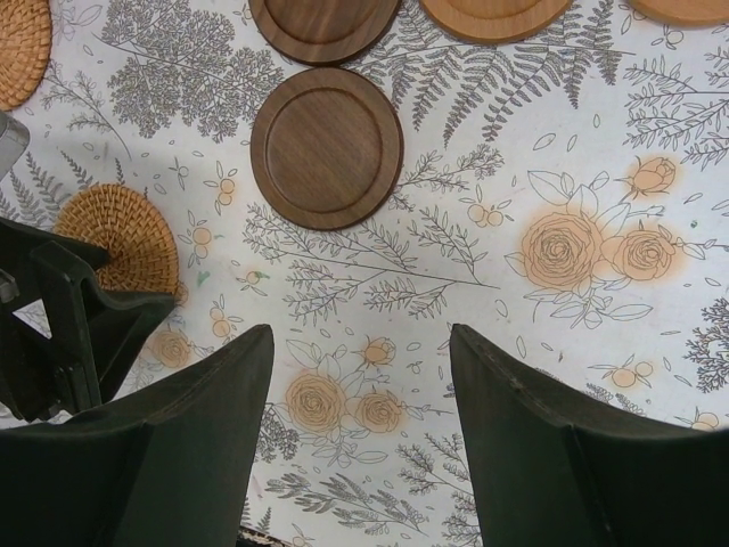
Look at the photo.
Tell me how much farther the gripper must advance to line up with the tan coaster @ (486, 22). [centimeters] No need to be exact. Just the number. 16
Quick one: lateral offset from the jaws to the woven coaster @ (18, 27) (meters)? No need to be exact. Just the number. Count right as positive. -0.22
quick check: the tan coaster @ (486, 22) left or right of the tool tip right
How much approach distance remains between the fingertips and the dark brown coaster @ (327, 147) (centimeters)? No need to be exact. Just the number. 14
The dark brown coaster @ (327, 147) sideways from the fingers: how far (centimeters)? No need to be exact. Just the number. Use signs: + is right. -2
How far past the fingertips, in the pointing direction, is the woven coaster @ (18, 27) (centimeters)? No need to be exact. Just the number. 23
